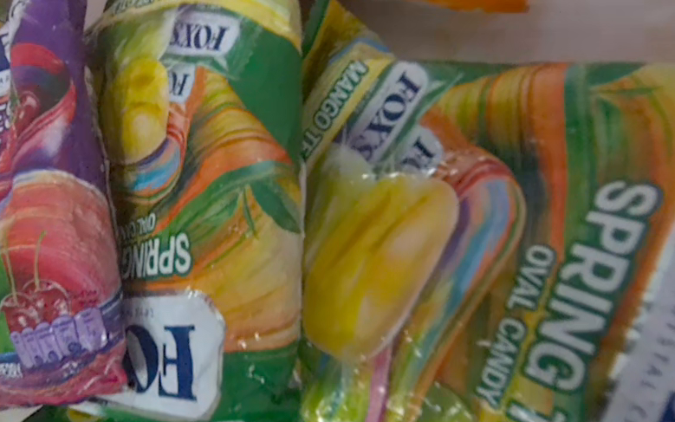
[request] If I'm looking through this camera, how far away is the surface at x=58, y=159 (meters)?
[reply] Approx. 0.164m.
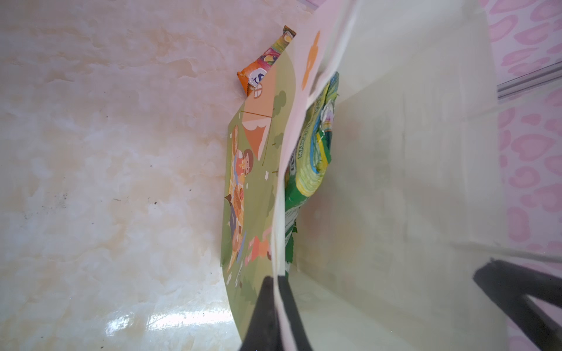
[request] If I'm looking through this camera, how far away is the surface at x=115, y=151 (meters)?
[reply] Approx. 0.255m.
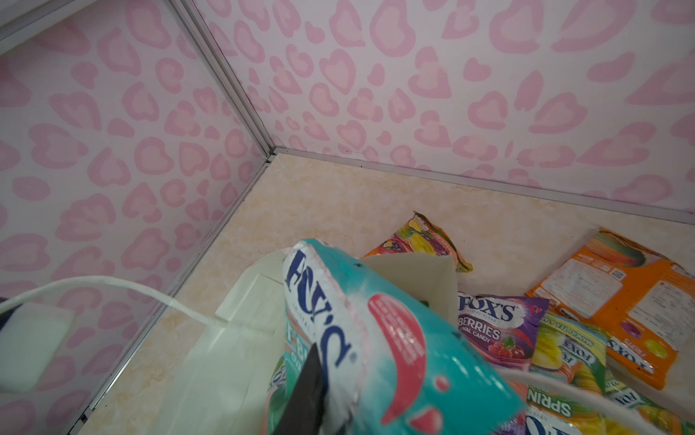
[request] If I'm looking through this camera, how far away is the surface at x=456, y=163 (meters)?
[reply] Approx. 0.492m.
